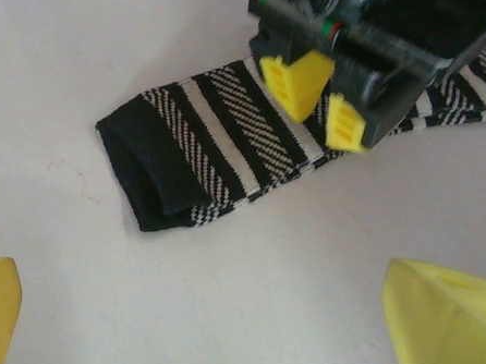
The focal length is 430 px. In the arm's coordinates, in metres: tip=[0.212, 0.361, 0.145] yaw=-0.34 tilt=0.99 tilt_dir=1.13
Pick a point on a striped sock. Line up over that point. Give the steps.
Striped sock: at (209, 138)
Going straight down, the gripper lands at: (159, 328)
Error right in the image ≈ 0.023 m
Error up in the image ≈ 0.100 m
Image right, in the arm's axes = (cos(yaw), sin(yaw)) = (cos(-0.34), sin(-0.34)) = (0.943, -0.333)
Image up, in the arm's axes = (-sin(yaw), cos(yaw)) = (0.333, 0.943)
Move = error right × image right + error up × image up = 0.023 × (0.943, -0.333) + 0.100 × (0.333, 0.943) = (0.055, 0.087) m
Target = tip + move = (0.212, 0.361) + (0.055, 0.087) = (0.267, 0.448) m
Distance to move = √(0.055² + 0.087²) = 0.103 m
Lined up to begin with (within 0.02 m)? 0.103 ≥ 0.02, so no
